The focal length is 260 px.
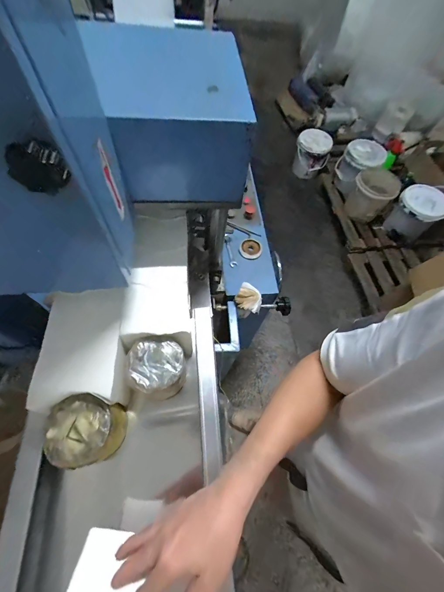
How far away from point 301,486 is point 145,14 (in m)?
1.624

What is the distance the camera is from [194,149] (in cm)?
37.6

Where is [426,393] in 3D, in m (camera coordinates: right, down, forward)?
(0.181, 0.086, 0.225)

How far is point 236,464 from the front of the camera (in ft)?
0.998

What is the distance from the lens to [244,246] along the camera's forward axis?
83.9 centimetres

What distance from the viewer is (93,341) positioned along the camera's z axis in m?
0.413

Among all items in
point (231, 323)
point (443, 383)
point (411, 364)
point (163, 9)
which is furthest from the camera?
point (163, 9)

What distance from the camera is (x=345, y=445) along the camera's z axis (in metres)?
0.321

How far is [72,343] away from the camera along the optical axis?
40.4cm

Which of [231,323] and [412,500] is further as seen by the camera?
[231,323]

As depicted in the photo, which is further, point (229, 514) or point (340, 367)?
point (340, 367)

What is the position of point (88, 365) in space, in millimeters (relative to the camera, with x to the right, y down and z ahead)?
(-209, 110, 399)

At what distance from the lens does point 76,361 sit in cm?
39.6

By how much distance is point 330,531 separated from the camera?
0.353m

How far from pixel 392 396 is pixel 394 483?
0.253ft

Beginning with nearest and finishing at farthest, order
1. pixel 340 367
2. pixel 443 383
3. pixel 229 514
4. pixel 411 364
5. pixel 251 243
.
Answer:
pixel 443 383 → pixel 411 364 → pixel 229 514 → pixel 340 367 → pixel 251 243

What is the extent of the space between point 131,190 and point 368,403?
453 millimetres

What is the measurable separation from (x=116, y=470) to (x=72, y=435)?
204 mm

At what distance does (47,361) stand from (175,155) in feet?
1.196

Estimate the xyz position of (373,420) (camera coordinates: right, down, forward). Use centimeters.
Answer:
(16.4, 13.4, 27.5)

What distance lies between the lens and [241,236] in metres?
0.856

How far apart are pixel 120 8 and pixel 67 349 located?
4.417 feet
